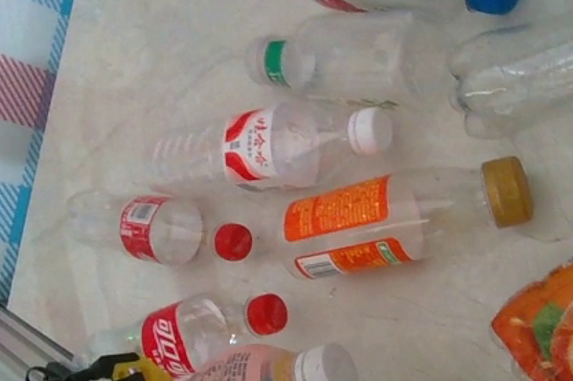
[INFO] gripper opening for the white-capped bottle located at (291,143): 6.0 centimetres
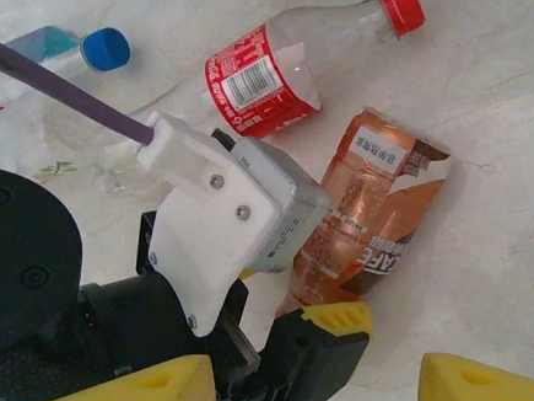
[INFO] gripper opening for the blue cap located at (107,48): 3.4 centimetres
